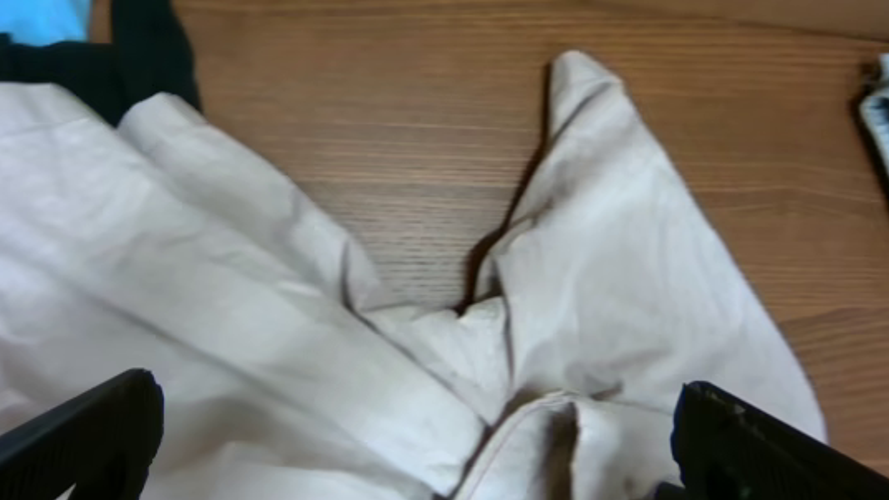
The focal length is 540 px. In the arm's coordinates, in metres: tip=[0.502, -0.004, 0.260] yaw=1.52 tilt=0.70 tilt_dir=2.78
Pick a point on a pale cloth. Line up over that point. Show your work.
Pale cloth: pixel (124, 249)
Going straight down, the gripper lands at: (319, 342)
Offset right in the image ≈ -0.109 m
Offset up in the image ≈ 0.051 m
Image right, in the arm's axes = (cos(yaw), sin(yaw)) = (cos(1.52), sin(1.52)) = (0.051, 0.999)
Image up, in the arm's axes = (-sin(yaw), cos(yaw)) = (-0.999, 0.051)
Move = offset right × image right + offset up × image up = -0.109 × (0.051, 0.999) + 0.051 × (-0.999, 0.051) = (-0.057, -0.106) m
Goal = tip + move = (0.502, -0.004) + (-0.057, -0.106) = (0.445, -0.110) m
Distance to move = √((-0.057)² + (-0.106)²) = 0.120 m
Lined up to begin with (within 0.02 m)? 0.120 ≥ 0.02, so no
